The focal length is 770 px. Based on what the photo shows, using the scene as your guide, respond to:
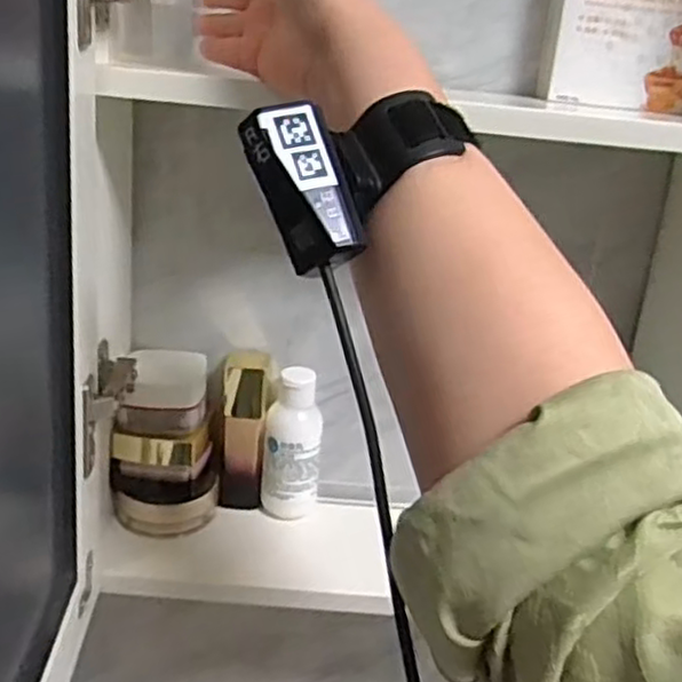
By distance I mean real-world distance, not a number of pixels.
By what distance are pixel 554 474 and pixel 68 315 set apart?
27.4 centimetres

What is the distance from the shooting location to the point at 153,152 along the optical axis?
1.799 feet

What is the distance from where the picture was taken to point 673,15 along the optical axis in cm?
47.2

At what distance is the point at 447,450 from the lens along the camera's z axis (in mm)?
288

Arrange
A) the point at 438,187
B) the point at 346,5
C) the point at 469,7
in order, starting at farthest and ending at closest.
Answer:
1. the point at 469,7
2. the point at 346,5
3. the point at 438,187

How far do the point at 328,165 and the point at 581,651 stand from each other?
0.20 meters

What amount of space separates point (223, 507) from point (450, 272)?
15.40 inches

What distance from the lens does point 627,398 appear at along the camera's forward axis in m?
0.26

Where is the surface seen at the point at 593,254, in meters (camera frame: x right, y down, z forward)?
(0.195, -0.068, 0.585)

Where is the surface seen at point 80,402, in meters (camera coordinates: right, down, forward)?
(-0.147, 0.033, 0.439)

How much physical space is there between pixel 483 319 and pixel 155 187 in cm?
35.4

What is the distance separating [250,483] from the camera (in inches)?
24.15

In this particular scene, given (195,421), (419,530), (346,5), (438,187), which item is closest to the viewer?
(419,530)

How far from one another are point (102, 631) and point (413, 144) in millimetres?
602

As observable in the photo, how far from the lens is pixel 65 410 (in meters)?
0.43

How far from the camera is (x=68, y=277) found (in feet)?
1.32

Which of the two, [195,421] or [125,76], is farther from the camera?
[195,421]

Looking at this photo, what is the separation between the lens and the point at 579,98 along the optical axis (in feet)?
1.61

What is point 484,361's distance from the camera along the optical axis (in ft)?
0.91

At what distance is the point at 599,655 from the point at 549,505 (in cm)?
4.3

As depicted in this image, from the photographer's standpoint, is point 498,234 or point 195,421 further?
point 195,421

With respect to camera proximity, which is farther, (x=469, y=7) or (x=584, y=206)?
(x=584, y=206)

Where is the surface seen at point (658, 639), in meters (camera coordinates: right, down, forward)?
(0.085, 0.079, 0.214)
